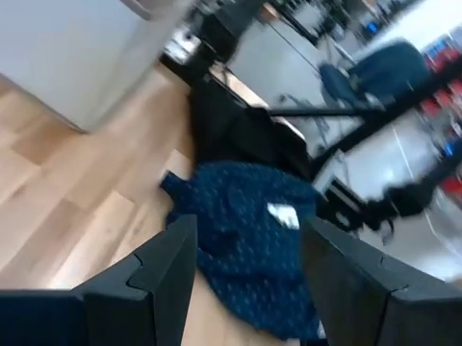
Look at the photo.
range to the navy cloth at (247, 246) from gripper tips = 34.1 centimetres.
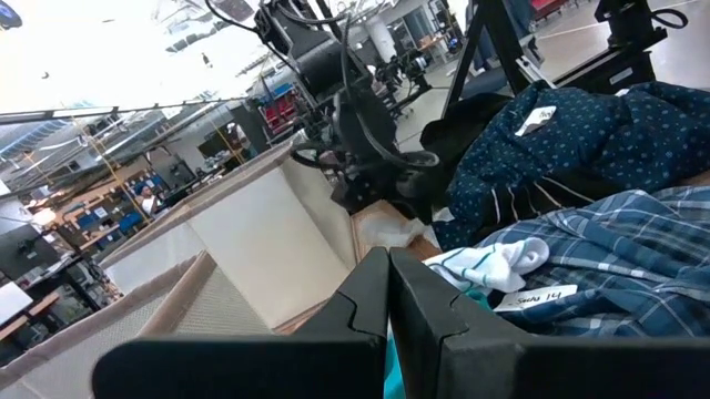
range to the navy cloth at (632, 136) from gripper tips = 35.8 centimetres.
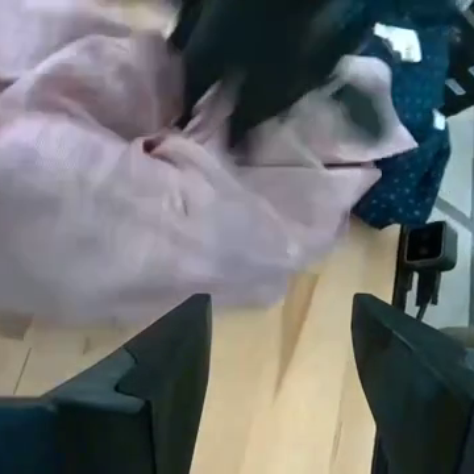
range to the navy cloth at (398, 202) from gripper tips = 32.8 centimetres.
